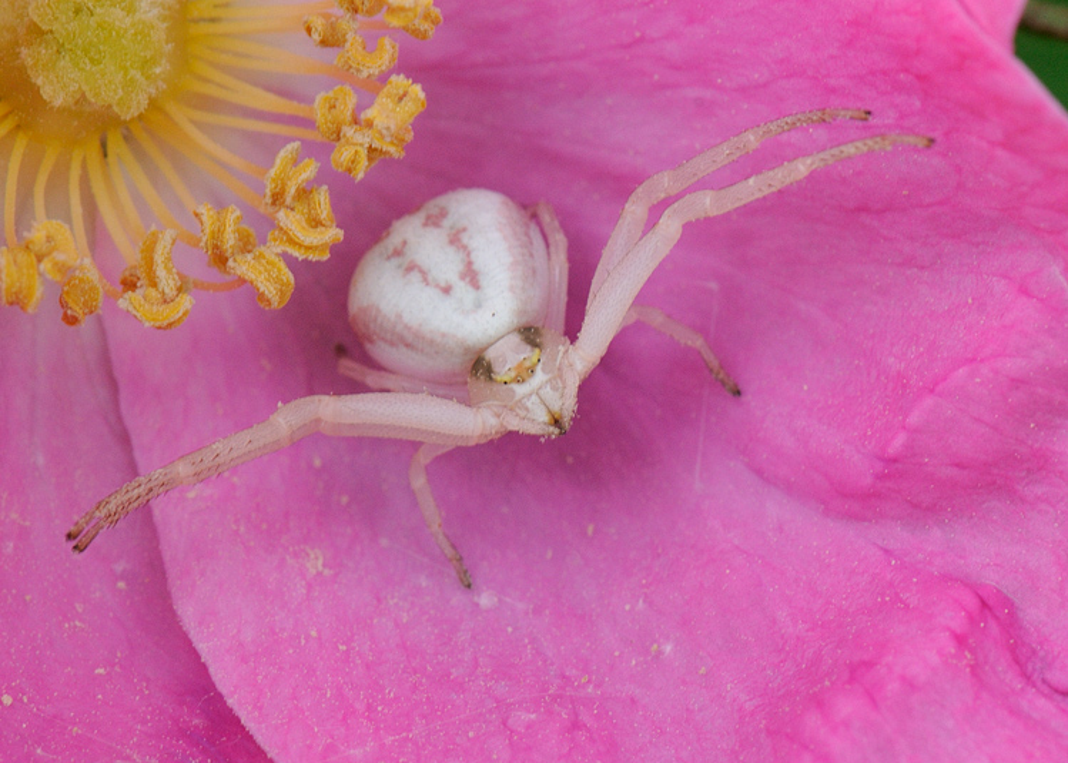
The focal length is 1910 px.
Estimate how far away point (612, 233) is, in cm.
4.4
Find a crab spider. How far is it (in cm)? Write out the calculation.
Pixel: (488, 323)
Endpoints: (74, 544), (923, 137)
Apparent size = √((923 − 74)² + (544 − 137)²) = 942 px
Physical size ≈ 2.1 cm
Depth = focal length × physical size / apparent size = 1910 × 2.1 / 942 = 4.3 cm
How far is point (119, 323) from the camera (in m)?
0.04
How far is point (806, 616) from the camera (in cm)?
4.0
